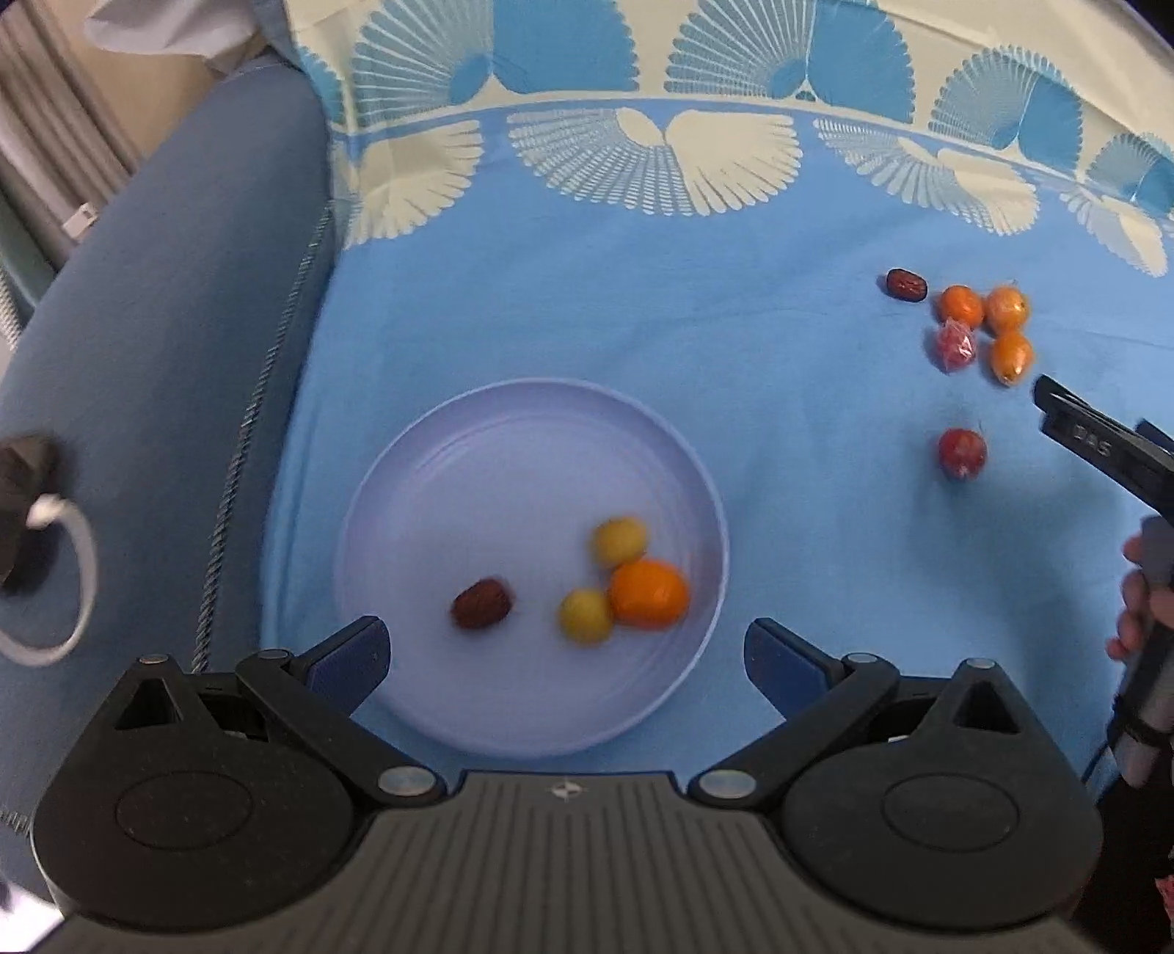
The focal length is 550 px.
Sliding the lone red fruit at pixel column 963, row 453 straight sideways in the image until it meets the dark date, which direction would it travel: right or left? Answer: Left.
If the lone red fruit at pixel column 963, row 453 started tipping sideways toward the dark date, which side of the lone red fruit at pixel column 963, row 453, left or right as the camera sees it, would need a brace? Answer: Left.
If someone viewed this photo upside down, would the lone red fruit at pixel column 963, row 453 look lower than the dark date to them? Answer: Yes.
